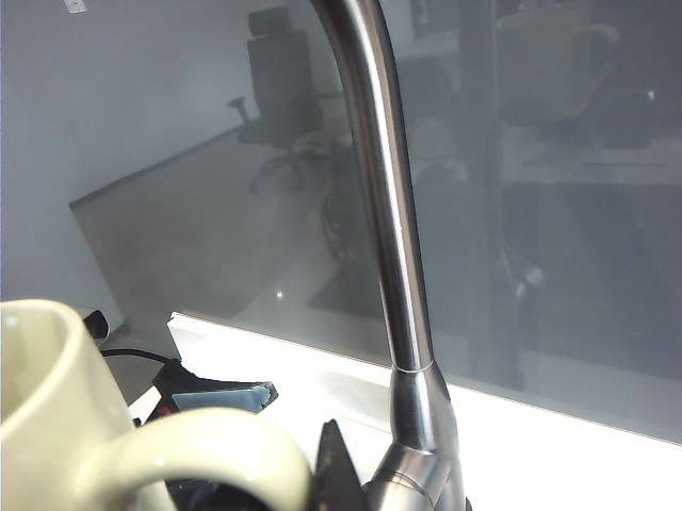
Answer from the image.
**Compute the depth of the spot at (33, 246) in camera coordinates. Tell me briefly.**
About 659 millimeters.

**Is the spot at (168, 226) farther from the camera than the spot at (524, 31), or is it the other way around? Tell me briefly.**
The spot at (168, 226), by depth.

**Say which is nearer to the lens: the spot at (508, 426) or the spot at (623, 68). Tell me briefly.**
Going with the spot at (623, 68).

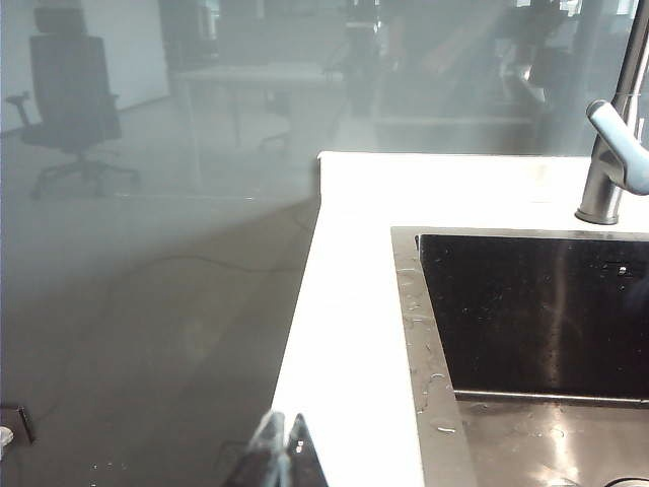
**Compute the depth of the spot at (215, 405) in camera coordinates. Tell me briefly.**
About 813 millimeters.

**Is the spot at (515, 166) farther from the camera than the spot at (45, 339), or is it the other way around? Tell me briefly.**
The spot at (45, 339), by depth.

**Say which is nearer to the lens: the spot at (246, 129) or the spot at (407, 259). Tell me briefly.**
Going with the spot at (407, 259).

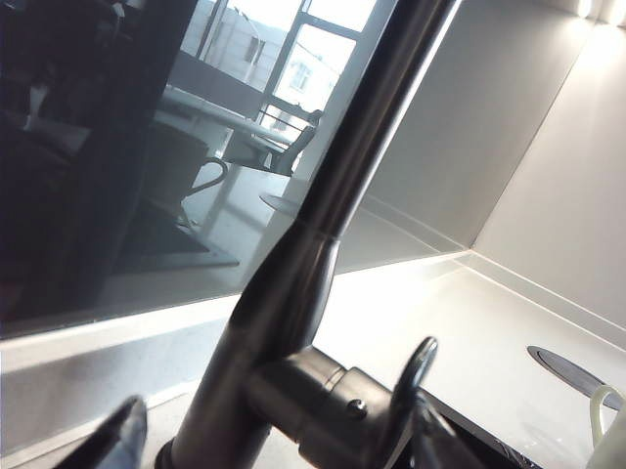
**Compute the depth of the spot at (344, 264) in camera coordinates. Tell me briefly.**
About 519 millimeters.

**Is the spot at (449, 304) farther from the camera than the spot at (203, 401), or is it the other way around? Tell me briefly.**
The spot at (449, 304), by depth.

**Say which is nearer to the lens: the spot at (237, 278) or the spot at (556, 147). Tell me briefly.**
Going with the spot at (237, 278).

